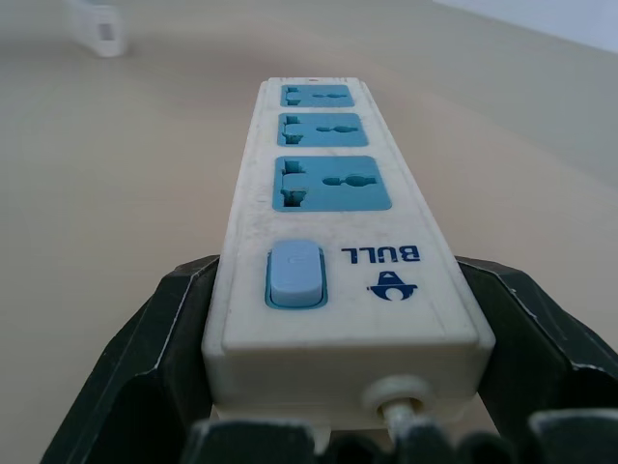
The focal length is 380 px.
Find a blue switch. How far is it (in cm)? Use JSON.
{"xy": [294, 280], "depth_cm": 7.3}
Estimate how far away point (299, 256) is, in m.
0.078
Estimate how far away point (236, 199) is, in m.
0.103
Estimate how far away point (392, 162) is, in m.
0.118
